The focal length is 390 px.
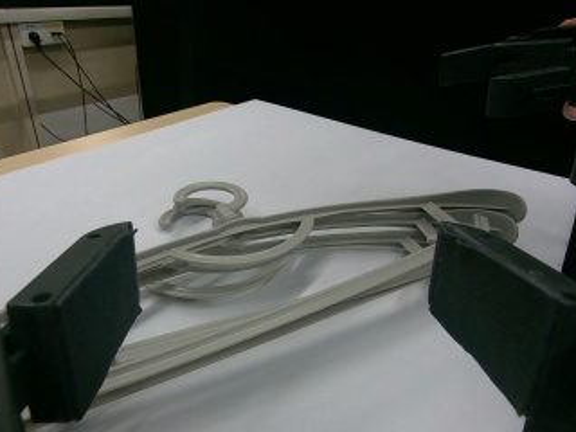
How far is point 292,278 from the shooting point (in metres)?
0.301

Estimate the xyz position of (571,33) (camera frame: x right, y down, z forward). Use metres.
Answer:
(0.205, -0.133, 0.302)

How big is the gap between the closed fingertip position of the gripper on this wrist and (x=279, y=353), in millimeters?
150

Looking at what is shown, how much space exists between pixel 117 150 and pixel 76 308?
1.507 feet

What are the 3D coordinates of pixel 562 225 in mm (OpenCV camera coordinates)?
(268, 10, 406)

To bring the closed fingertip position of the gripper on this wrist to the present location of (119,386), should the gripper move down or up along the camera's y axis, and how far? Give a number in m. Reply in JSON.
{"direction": "down", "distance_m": 0.077}

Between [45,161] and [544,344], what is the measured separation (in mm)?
548

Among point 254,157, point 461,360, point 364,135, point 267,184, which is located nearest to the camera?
point 461,360

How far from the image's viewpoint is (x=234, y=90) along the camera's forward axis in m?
1.420

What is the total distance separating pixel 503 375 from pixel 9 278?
309 mm

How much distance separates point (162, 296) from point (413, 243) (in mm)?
204

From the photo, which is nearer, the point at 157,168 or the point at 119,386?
the point at 119,386

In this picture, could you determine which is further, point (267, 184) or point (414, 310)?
point (267, 184)

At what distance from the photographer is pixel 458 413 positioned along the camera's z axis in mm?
221

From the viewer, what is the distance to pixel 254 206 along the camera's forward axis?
0.387 metres

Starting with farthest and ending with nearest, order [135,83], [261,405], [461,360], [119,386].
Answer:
[135,83] > [461,360] > [261,405] > [119,386]

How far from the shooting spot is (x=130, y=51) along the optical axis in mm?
1672

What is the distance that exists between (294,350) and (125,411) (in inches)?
4.03

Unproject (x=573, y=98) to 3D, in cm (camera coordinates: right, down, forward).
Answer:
(16.0, -6.7, 23.3)

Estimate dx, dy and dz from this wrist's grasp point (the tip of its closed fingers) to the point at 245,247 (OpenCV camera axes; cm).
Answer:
(-3.4, 1.8, 19.4)

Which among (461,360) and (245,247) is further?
(245,247)

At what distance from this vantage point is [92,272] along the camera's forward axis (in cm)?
7.2

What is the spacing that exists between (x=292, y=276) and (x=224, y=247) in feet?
0.188

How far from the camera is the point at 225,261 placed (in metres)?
0.263

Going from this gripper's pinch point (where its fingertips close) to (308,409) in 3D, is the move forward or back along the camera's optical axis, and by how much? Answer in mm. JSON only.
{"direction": "forward", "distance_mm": 99}

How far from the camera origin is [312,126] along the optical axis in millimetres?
603

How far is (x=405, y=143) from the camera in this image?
56.9 centimetres
